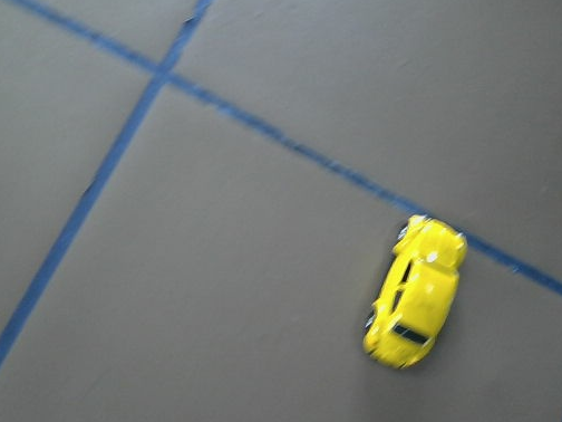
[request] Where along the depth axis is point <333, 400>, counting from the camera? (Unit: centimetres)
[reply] 36.1 cm
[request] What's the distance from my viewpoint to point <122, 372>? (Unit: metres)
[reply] 0.336 m
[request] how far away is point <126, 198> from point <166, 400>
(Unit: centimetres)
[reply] 14.0 cm
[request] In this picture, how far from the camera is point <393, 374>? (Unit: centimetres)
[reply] 37.4 cm
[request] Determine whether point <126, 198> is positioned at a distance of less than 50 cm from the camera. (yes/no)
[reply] yes
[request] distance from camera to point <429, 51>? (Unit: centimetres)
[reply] 43.8 cm
